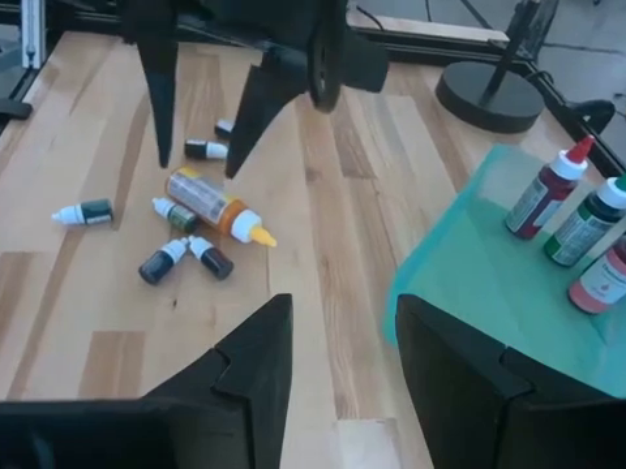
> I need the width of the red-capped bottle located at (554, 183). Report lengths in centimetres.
3.2 centimeters
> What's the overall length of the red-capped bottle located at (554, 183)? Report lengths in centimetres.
11.5 centimeters
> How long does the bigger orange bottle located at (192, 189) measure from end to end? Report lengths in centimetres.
11.6 centimeters
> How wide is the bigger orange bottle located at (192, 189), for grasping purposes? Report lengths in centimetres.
2.9 centimeters
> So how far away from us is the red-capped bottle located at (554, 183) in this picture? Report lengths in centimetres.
39.7 centimeters
